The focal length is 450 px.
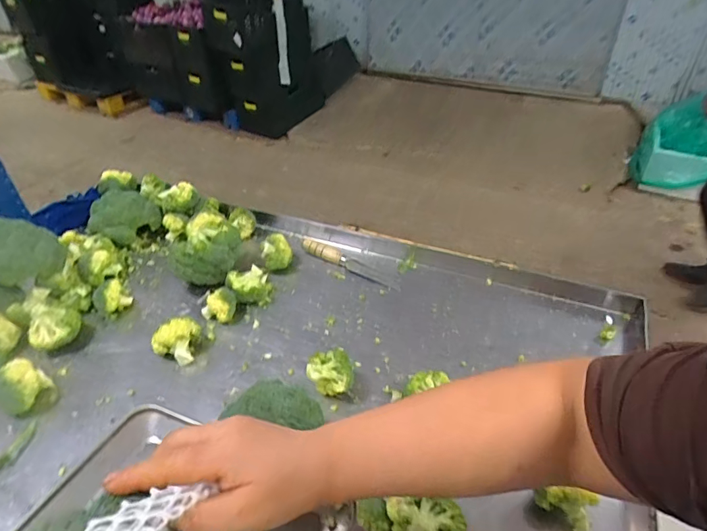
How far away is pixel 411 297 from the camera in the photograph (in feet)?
2.502

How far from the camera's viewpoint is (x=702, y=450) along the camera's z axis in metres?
0.231

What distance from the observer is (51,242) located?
2.418ft

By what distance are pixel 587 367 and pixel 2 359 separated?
0.790 meters

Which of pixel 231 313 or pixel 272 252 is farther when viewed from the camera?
pixel 272 252

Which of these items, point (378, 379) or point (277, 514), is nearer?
point (277, 514)

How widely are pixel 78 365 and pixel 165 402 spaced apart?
0.516 feet

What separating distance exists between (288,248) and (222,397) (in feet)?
0.998

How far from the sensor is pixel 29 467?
537mm

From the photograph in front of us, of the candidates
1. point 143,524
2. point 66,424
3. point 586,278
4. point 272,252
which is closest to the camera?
point 143,524

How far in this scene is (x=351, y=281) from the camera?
80.1 centimetres

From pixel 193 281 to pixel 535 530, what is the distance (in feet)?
2.012

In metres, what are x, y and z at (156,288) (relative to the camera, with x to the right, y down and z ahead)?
(-0.351, 0.042, 0.802)

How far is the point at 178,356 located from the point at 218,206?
401mm

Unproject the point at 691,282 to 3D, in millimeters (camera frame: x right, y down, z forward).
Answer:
(1675, 83, 2230)

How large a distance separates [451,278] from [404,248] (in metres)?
0.104

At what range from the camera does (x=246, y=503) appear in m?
0.279

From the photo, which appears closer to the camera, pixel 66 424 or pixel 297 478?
pixel 297 478

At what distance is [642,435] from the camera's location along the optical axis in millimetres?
266

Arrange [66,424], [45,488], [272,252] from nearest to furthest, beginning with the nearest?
[45,488]
[66,424]
[272,252]

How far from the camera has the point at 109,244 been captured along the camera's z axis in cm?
84.7

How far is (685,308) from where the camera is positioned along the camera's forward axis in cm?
218.6

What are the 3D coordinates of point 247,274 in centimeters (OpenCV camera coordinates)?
(-18.2, 1.5, 76.9)
